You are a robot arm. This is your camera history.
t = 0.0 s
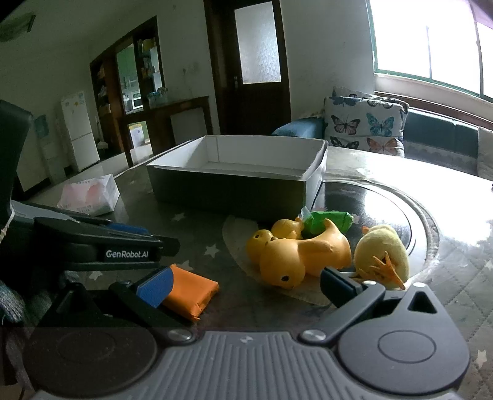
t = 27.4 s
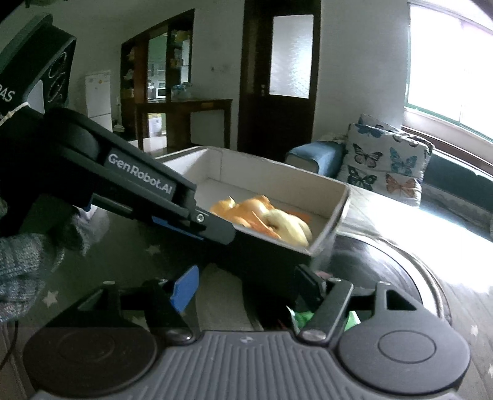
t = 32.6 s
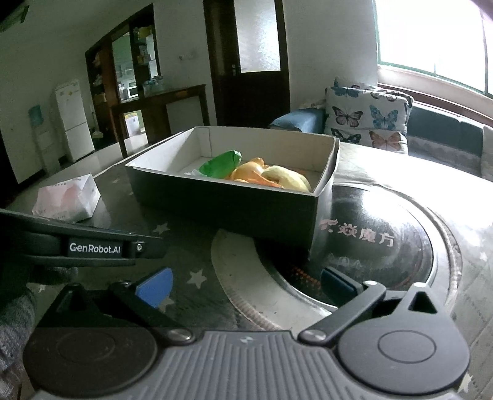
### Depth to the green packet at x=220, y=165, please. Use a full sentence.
The distance between the lens and the green packet at x=220, y=165 is 0.28 m.

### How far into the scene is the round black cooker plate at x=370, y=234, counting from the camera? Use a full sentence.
Along the camera's viewing axis, the round black cooker plate at x=370, y=234 is 0.26 m out.

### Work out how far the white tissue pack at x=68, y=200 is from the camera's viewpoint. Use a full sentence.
The white tissue pack at x=68, y=200 has a depth from the camera of 0.31 m.

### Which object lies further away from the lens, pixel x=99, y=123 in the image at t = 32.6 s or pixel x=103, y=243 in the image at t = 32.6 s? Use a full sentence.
When pixel x=99, y=123 in the image at t = 32.6 s and pixel x=103, y=243 in the image at t = 32.6 s are compared by camera distance, the farther is pixel x=99, y=123 in the image at t = 32.6 s.

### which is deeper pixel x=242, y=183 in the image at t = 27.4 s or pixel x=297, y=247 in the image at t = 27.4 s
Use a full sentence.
Comparing pixel x=297, y=247 in the image at t = 27.4 s and pixel x=242, y=183 in the image at t = 27.4 s, the more distant object is pixel x=242, y=183 in the image at t = 27.4 s.

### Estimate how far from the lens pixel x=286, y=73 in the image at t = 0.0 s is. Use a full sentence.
Pixel x=286, y=73 in the image at t = 0.0 s is at a depth of 1.87 m.

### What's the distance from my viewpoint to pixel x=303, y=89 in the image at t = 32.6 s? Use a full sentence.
The picture puts pixel x=303, y=89 in the image at t = 32.6 s at a depth of 1.80 m.

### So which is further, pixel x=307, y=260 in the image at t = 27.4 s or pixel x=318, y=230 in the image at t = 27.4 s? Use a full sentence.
Of pixel x=307, y=260 in the image at t = 27.4 s and pixel x=318, y=230 in the image at t = 27.4 s, the one with the larger depth is pixel x=318, y=230 in the image at t = 27.4 s.

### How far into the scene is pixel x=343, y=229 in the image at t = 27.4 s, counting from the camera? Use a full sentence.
Measured from the camera, pixel x=343, y=229 in the image at t = 27.4 s is 0.36 m away.

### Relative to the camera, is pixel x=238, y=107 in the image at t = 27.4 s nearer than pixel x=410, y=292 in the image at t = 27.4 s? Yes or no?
no

